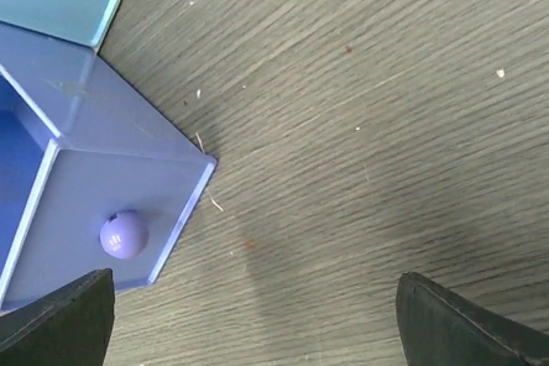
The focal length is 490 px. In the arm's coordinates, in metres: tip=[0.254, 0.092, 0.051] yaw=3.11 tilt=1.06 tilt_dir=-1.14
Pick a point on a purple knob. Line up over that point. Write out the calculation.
Purple knob: at (123, 234)
Going straight down, the gripper lands at: (321, 274)
Offset right in the picture: about -0.064 m
Offset up in the picture: about 0.015 m
Picture right, in the arm's axes = (cos(yaw), sin(yaw)) = (cos(3.11), sin(3.11)) = (-1.000, 0.032)
Picture up, in the arm's axes = (-sin(yaw), cos(yaw)) = (-0.032, -1.000)
Move = offset right * picture right + offset up * picture up = -0.064 * (-1.000, 0.032) + 0.015 * (-0.032, -1.000) = (0.064, -0.017) m
Goal = tip + move = (0.254, 0.092) + (0.064, -0.017) = (0.318, 0.075) m
Length of the move = sqrt(0.064^2 + (-0.017)^2) = 0.066 m
Already lined up (within 0.02 m)? 0.066 >= 0.02, so no
